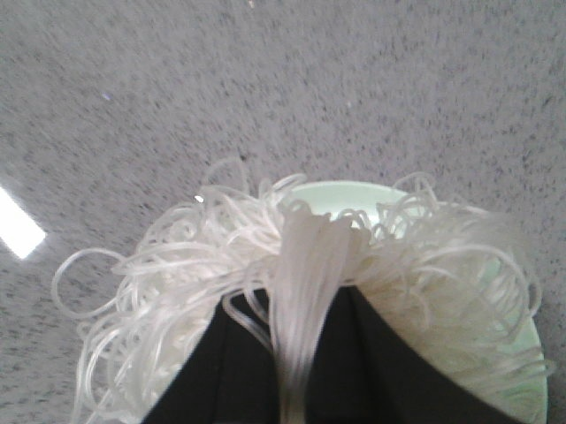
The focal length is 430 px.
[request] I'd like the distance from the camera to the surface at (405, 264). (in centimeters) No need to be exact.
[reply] 14 centimeters
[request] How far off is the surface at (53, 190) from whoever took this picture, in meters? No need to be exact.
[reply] 0.30 meters
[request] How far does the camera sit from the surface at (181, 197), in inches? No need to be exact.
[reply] 11 inches
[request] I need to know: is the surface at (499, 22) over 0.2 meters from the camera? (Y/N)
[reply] Y
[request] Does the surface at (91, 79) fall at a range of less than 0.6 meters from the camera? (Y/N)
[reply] Y
